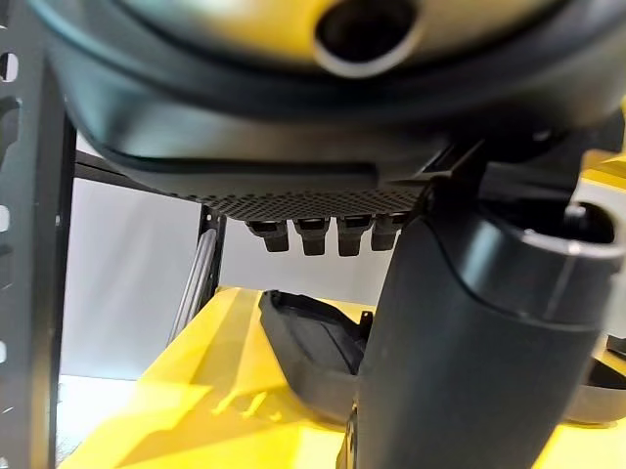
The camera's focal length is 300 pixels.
Estimate depth: pixel 245,153.
A) 8.7 centimetres
B) 4.2 centimetres
C) 2.9 centimetres
D) 6.1 centimetres
D)

Compute the depth of pixel 474,279 in camera coordinates.
A) 8.9 centimetres
B) 5.6 centimetres
C) 3.5 centimetres
D) 2.2 centimetres
B)

Next, the distance between pixel 344,189 and pixel 460,32.
A) 3.6 centimetres
B) 2.2 centimetres
A)

Distance of pixel 381,445 from camera < 3 centimetres?
A) Yes
B) No
B)

Range to pixel 460,32?
A) 2.3 centimetres
B) 9.1 centimetres
C) 1.1 centimetres
D) 4.5 centimetres
D)

How far away does pixel 344,189 sit from the point where this was shot?
A) 14.4 centimetres
B) 29.0 centimetres
C) 7.2 centimetres
C)

